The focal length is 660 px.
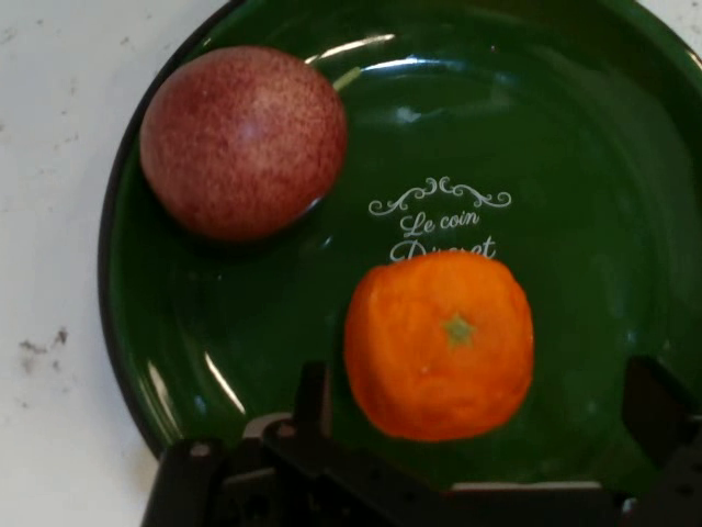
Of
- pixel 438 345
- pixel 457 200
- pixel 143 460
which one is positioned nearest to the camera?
pixel 438 345

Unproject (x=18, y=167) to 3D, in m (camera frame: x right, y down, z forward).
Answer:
(-0.125, -0.036, 0.252)

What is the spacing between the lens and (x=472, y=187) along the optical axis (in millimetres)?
254

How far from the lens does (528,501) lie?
0.104 m

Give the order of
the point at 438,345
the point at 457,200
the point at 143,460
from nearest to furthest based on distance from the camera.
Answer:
the point at 438,345 < the point at 143,460 < the point at 457,200

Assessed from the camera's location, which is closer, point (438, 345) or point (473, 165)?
point (438, 345)

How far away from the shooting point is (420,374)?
0.192 m

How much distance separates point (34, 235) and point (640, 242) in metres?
0.224

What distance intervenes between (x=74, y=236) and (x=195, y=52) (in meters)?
0.081

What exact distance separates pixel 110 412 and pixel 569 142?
0.197 meters

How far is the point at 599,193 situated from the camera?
0.255 m

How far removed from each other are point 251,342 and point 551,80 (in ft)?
0.502

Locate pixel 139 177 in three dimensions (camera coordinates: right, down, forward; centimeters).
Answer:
(-7.0, -2.8, 22.0)

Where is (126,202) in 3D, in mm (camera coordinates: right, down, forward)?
(-73, -20, 217)

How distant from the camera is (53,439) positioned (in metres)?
0.231

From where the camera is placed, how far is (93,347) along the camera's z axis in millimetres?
238

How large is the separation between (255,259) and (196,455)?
12.9 cm

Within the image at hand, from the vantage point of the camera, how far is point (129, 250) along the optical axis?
0.715 feet

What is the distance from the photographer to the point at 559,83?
260 millimetres

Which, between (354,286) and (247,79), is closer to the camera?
(247,79)

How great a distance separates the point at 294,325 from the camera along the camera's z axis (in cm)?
24.0

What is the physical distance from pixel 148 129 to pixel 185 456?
119 mm

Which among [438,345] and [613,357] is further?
[613,357]
